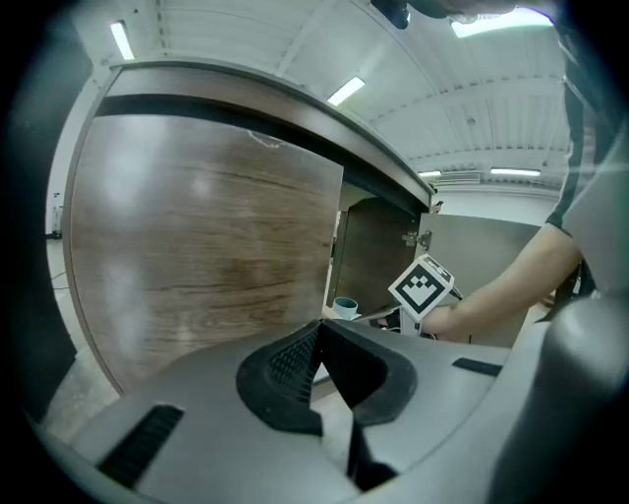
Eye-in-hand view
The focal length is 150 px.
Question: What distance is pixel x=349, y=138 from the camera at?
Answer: Roughly 21.0 centimetres from the viewpoint.

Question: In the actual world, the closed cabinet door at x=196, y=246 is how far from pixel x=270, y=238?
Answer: roughly 8.8 centimetres

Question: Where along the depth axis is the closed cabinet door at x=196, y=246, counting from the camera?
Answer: Its depth is about 13.6 centimetres.

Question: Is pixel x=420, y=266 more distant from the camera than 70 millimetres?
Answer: yes

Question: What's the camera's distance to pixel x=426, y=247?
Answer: Its depth is about 39.7 centimetres.

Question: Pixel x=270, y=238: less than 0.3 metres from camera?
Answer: yes

